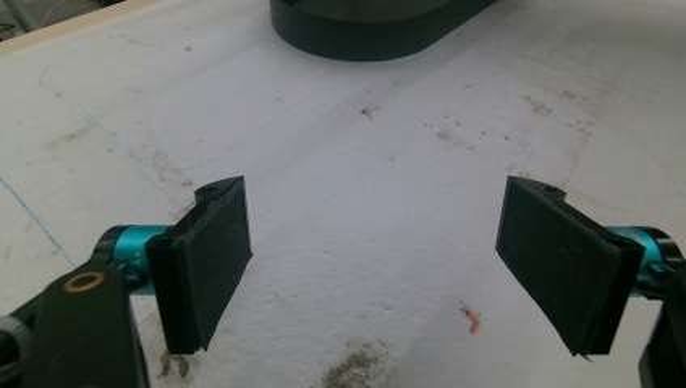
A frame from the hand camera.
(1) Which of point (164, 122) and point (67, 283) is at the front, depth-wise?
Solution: point (67, 283)
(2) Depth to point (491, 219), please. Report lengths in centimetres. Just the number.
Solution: 17.7
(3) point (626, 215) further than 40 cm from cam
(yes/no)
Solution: no
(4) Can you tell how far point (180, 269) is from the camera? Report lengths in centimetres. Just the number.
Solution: 6.9
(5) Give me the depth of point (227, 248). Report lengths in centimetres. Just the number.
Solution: 8.9
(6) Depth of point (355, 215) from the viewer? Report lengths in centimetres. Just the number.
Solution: 17.6
